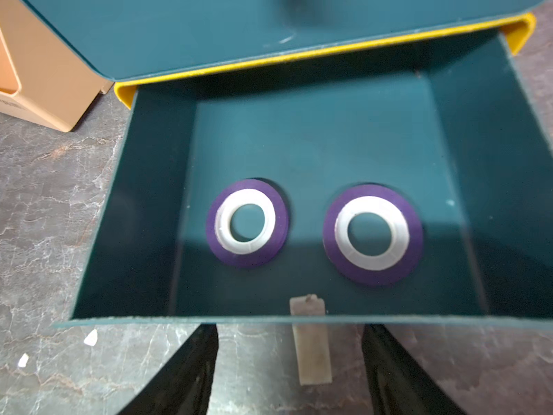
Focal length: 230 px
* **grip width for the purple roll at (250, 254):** 0.05 meters
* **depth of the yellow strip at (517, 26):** 0.09 meters
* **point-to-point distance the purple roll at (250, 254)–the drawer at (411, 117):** 0.14 meters
